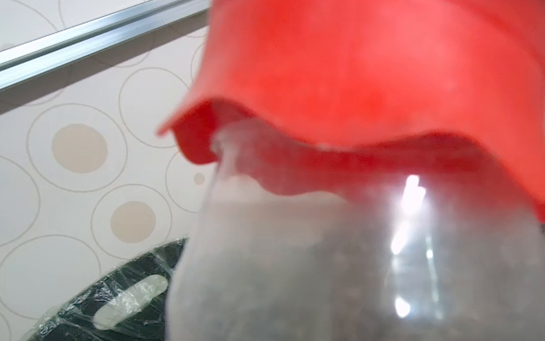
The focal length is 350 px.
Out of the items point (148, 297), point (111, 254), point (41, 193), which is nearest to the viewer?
point (148, 297)

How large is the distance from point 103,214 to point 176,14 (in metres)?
0.275

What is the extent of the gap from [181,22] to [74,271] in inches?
14.13

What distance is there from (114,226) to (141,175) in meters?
0.077

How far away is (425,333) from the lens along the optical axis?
0.054 metres

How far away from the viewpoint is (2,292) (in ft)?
1.607

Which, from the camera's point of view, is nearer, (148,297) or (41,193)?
(148,297)

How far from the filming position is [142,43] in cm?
55.8

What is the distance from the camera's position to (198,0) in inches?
22.11

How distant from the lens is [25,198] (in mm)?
499

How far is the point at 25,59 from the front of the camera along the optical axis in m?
0.466

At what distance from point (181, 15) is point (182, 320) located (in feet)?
1.742

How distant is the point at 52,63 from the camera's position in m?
0.476

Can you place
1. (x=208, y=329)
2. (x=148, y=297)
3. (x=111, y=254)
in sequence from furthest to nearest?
(x=111, y=254), (x=148, y=297), (x=208, y=329)

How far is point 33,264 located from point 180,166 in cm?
21.5

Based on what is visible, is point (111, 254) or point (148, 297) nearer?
point (148, 297)

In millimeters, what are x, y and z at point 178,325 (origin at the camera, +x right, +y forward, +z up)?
(-19, 77, -31)

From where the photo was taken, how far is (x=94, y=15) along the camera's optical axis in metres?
0.528

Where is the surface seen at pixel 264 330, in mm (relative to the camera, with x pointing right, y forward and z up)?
(-1, 64, -28)

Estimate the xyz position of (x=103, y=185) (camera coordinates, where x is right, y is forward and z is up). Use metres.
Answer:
(-0.222, 0.544, -0.023)

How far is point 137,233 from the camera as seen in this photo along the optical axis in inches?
22.47

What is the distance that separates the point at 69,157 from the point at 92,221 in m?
0.082

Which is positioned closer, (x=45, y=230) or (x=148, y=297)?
(x=148, y=297)
